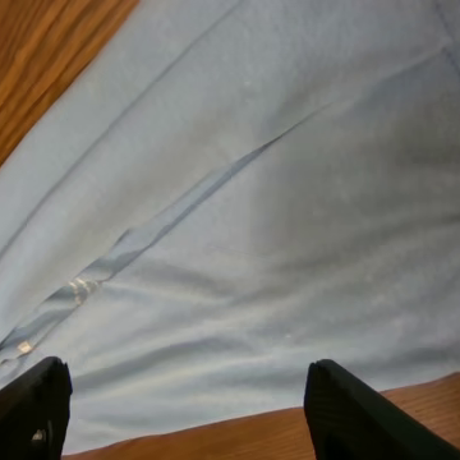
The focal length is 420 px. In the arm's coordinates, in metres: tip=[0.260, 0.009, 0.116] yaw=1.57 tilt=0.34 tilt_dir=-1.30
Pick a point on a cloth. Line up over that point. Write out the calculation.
Cloth: at (294, 193)
Where the gripper would land: (272, 180)
Offset right in the image ≈ 0.011 m
Offset up in the image ≈ -0.005 m
Image right, in the arm's axes = (cos(yaw), sin(yaw)) = (cos(1.57), sin(1.57)) = (0.001, 1.000)
Image up, in the arm's axes = (-sin(yaw), cos(yaw)) = (-1.000, 0.001)
Move = offset right × image right + offset up × image up = 0.011 × (0.001, 1.000) + (-0.005) × (-1.000, 0.001) = (0.005, 0.011) m
Goal = tip + move = (0.260, 0.009) + (0.005, 0.011) = (0.265, 0.020) m
Length of the move = √(0.005² + 0.011²) = 0.012 m
Lined up to begin with (within 0.02 m)? 0.012 < 0.02, so yes
